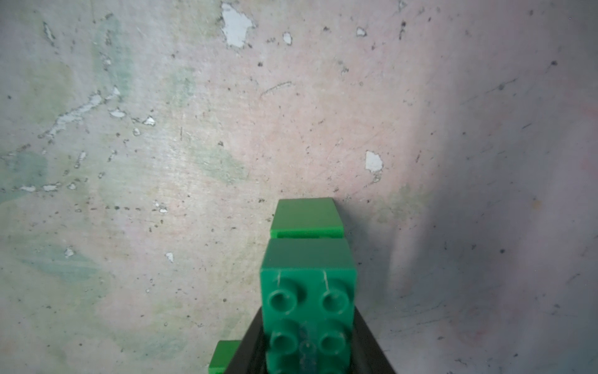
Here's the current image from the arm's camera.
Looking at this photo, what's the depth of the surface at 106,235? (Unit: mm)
roughly 130 mm
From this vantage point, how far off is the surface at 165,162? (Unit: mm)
roughly 118 mm
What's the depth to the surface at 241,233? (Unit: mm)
roughly 131 mm
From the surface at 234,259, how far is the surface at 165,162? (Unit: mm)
roughly 67 mm
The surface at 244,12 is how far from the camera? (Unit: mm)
roughly 100 mm
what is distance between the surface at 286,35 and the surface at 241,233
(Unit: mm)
roughly 104 mm
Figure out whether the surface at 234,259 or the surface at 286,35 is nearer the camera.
the surface at 286,35
